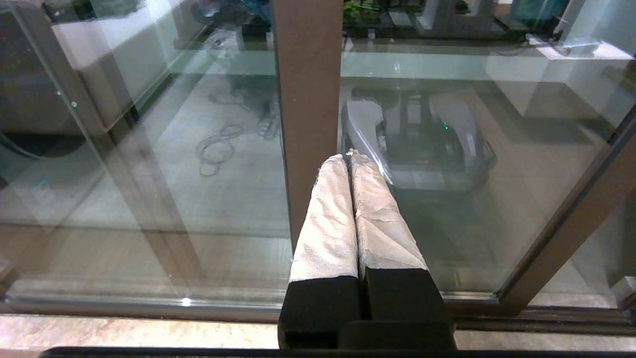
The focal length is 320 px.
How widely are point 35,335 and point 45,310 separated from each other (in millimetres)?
75

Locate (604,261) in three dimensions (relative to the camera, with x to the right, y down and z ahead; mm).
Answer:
(716, 194, 794)

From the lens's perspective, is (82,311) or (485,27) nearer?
(485,27)

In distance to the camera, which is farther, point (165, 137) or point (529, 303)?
point (529, 303)

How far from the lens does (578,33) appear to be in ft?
1.402

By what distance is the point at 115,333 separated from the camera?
39.61 inches

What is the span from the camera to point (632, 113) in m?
0.508

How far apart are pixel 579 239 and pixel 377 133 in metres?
0.562

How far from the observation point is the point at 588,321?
38.81 inches

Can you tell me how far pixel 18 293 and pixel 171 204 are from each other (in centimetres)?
78.9

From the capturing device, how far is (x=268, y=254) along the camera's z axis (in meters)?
0.809

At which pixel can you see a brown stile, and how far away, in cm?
[308, 99], 46.0 cm

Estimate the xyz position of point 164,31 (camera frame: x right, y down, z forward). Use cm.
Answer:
(-20.3, -20.2, 42.8)

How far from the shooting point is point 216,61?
1.494 feet

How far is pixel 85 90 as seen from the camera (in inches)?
19.51

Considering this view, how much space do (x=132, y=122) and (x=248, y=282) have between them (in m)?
0.550

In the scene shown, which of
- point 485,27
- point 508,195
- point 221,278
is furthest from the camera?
point 221,278

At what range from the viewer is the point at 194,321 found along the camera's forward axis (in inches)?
40.14
